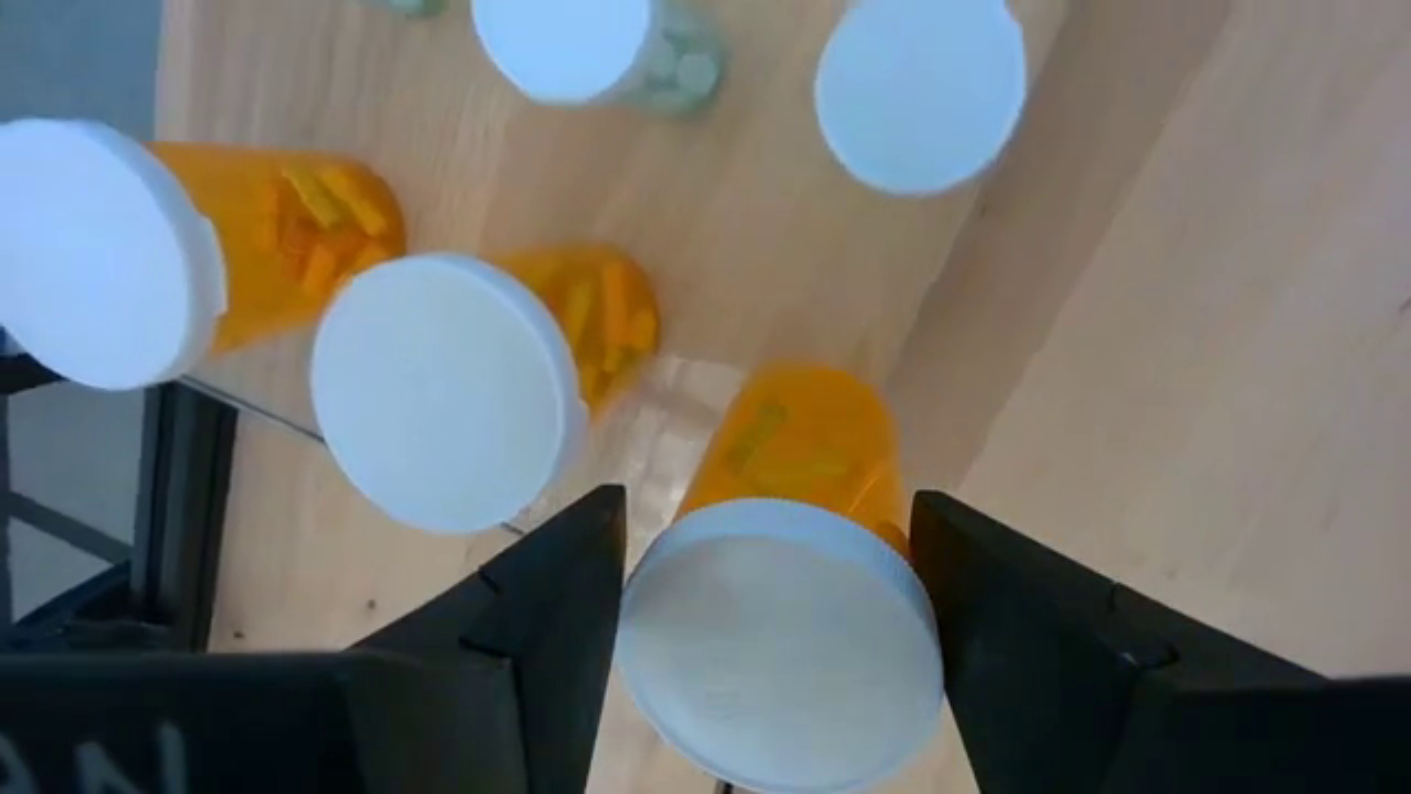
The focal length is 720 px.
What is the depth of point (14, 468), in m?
1.549
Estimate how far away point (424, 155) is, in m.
0.170
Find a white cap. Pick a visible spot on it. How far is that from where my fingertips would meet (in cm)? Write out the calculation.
Where the fingertips would meet: at (778, 528), depth ≈ 11.0 cm
White cap: at (111, 245), depth ≈ 11.6 cm
Ahead = object depth − fingertip depth = 11.6 − 11.0 = 0.6 cm
Right of the fingertips ≈ -10.9 cm
Down from the fingertips ≈ -4.5 cm
Distance = √(ahead² + right² + down²) = √(0.6² + (-10.9)² + (-4.5)²) = 11.8 cm
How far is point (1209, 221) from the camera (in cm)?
18.1
